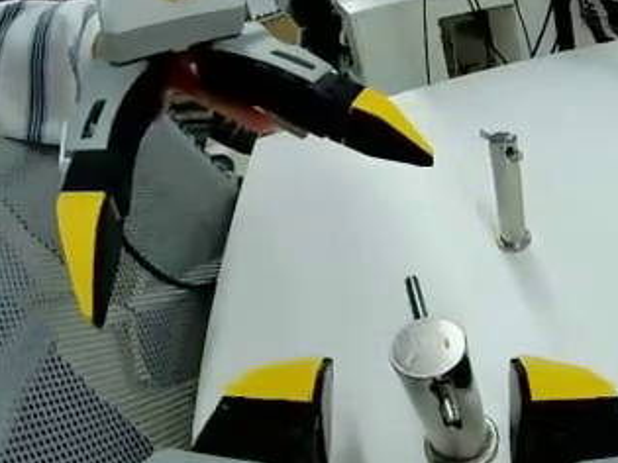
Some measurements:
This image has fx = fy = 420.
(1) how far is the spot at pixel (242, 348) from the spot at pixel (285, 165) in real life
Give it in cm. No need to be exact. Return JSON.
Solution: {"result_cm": 22}
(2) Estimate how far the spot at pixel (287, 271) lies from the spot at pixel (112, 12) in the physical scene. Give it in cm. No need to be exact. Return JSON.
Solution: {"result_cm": 17}
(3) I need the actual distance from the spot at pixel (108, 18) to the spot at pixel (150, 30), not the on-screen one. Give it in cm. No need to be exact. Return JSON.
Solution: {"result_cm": 2}
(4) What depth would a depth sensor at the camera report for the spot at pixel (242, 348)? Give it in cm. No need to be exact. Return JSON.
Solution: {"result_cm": 21}
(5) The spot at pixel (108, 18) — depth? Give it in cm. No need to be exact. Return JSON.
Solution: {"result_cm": 16}
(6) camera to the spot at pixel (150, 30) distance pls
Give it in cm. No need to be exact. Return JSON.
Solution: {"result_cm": 17}
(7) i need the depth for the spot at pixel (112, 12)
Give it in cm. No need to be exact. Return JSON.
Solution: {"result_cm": 16}
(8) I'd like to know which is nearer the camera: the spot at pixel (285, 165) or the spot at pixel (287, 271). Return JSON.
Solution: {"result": "spot at pixel (287, 271)"}
